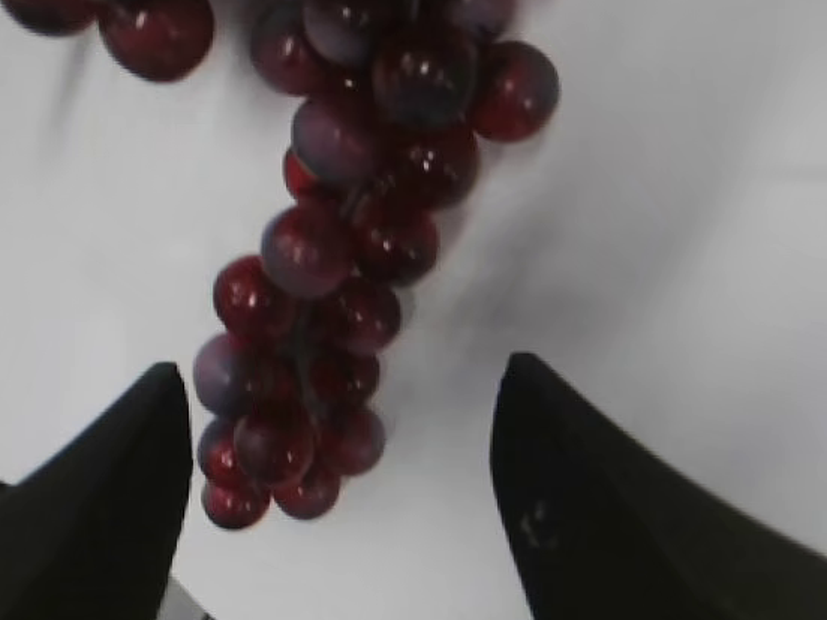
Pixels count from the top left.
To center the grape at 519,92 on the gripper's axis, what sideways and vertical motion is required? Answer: right 1.2 in, then up 1.9 in
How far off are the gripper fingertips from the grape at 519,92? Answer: 2.5 in
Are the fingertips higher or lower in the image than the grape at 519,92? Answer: lower
